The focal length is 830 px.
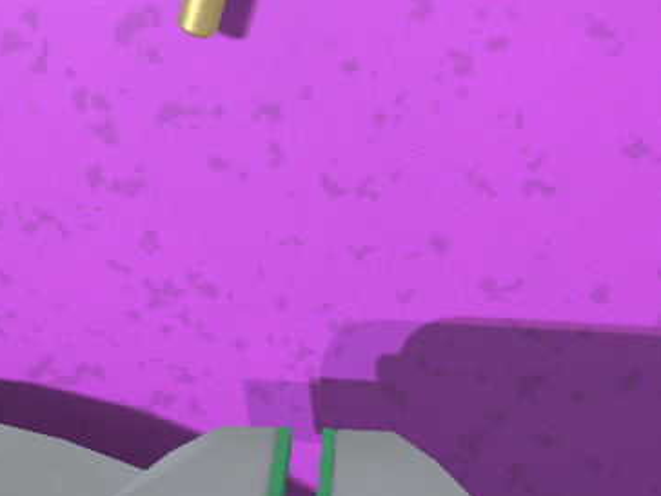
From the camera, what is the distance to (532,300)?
0.449 ft

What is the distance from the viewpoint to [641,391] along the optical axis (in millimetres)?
144

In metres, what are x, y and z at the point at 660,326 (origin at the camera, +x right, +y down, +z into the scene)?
(0.054, 0.013, 0.136)

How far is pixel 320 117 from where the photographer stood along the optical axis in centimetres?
12.5

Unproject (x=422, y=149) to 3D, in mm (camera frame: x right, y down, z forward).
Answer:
(14, -15, 125)

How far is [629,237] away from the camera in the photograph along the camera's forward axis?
0.13m

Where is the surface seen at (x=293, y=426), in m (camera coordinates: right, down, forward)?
(-0.007, 0.034, 0.159)

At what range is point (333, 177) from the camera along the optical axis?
13.0 cm

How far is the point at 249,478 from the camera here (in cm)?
10.3

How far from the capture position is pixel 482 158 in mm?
125

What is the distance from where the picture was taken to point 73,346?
6.10 inches

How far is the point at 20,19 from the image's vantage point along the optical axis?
12.3cm
